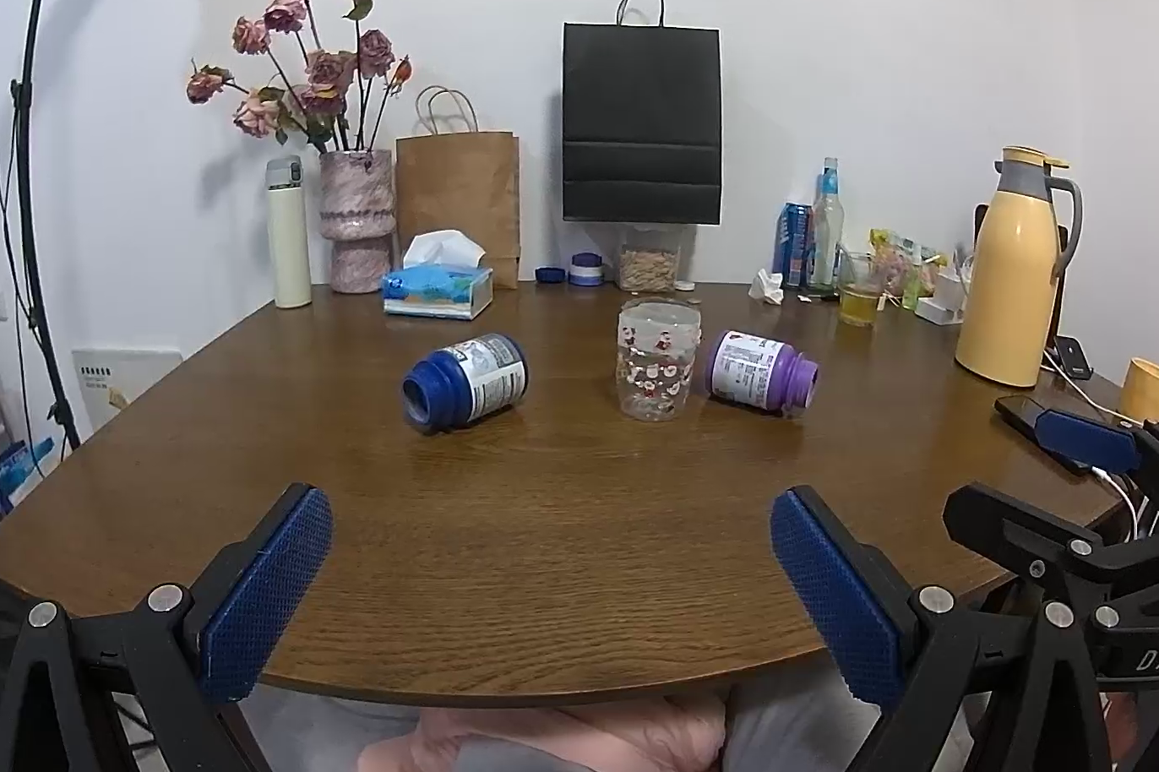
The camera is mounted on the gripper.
Operator: Give the true size of the blue bottle at column 467, row 381 along its longest axis. Report lengths in cm. Return JSON.
Robot: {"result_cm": 10.7}
Operator: Camera-wise, the purple bottle at column 760, row 372 or the brown table at column 553, row 559, which is closer? Return JSON.
Robot: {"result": "brown table"}
Operator: Measure the width of the blue bottle at column 467, row 381 from the image. Report lengths in cm. Return JSON.
Robot: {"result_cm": 6.5}
Operator: Pick the nearer of the tissue box at column 438, row 290 and the blue bottle at column 467, row 381. Return JSON.
Robot: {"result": "blue bottle"}
